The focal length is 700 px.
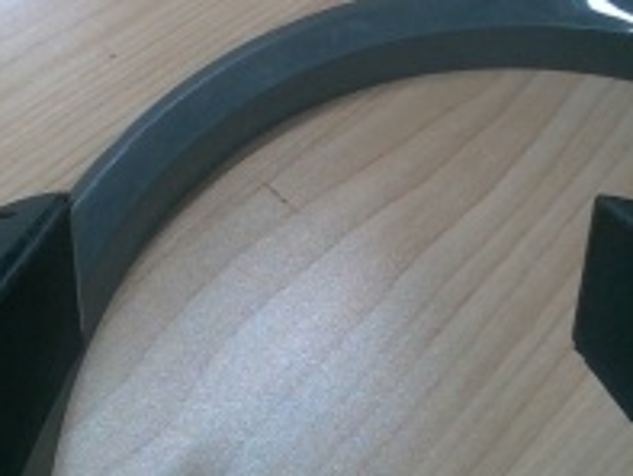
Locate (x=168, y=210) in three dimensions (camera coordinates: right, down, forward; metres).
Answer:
(-0.039, -0.007, 0.178)

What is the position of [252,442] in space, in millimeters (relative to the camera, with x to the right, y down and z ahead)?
(-14, 43, 150)

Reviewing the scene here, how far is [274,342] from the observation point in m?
0.16

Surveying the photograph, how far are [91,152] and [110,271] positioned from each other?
4.1 centimetres

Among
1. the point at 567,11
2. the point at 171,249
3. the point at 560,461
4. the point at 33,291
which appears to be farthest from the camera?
the point at 567,11

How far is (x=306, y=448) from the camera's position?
5.89 inches

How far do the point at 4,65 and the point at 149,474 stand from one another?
0.434ft

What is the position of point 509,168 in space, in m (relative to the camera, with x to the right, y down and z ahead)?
(0.051, -0.018, 0.188)

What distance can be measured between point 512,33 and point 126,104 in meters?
0.11

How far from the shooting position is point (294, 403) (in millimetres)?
155

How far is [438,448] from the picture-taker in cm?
15.0

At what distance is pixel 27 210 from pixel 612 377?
8.2 centimetres

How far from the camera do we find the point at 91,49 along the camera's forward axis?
0.683 feet

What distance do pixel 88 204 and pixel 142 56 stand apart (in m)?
0.06

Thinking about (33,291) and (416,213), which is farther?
(416,213)

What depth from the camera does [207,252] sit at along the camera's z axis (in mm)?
173

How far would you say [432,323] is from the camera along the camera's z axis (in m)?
0.17

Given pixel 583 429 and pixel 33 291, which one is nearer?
pixel 33 291

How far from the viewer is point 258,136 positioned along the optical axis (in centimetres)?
19.1

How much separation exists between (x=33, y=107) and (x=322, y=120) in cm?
8.4

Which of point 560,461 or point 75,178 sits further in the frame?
point 75,178

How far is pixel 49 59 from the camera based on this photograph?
0.676ft

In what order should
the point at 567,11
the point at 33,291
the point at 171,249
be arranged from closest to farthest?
1. the point at 33,291
2. the point at 171,249
3. the point at 567,11
